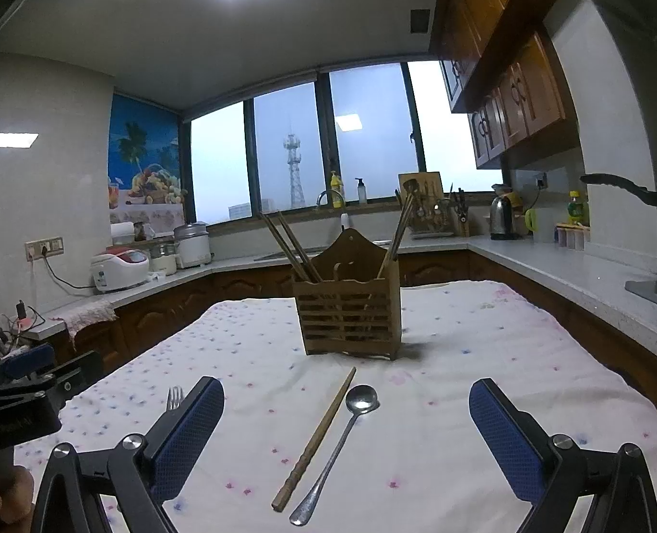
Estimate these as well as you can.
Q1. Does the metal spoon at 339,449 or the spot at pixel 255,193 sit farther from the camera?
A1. spot at pixel 255,193

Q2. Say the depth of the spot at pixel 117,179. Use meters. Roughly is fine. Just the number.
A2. 1.64

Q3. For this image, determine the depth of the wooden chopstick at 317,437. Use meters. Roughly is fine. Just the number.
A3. 0.25

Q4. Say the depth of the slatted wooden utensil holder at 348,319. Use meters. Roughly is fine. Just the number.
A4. 0.42

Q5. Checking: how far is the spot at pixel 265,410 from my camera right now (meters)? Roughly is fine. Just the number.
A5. 0.30

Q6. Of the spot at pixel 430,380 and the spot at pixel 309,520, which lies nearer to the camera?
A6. spot at pixel 309,520

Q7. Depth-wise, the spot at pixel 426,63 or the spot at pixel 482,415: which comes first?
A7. spot at pixel 482,415

